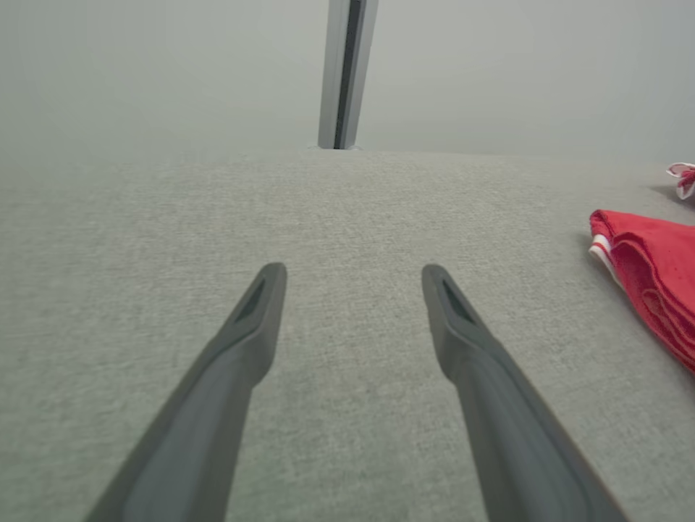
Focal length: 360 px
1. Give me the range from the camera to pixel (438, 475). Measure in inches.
4.5 in.
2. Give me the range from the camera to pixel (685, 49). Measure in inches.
25.3 in.
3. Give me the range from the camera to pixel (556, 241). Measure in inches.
8.8 in.
